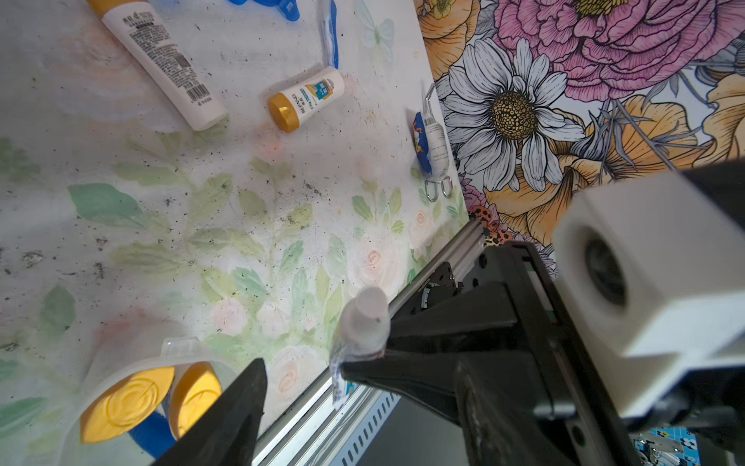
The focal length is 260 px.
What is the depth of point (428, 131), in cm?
50.8
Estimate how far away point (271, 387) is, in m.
0.296
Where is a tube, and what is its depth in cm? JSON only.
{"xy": [133, 21], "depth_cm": 22.1}
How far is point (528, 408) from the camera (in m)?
0.094
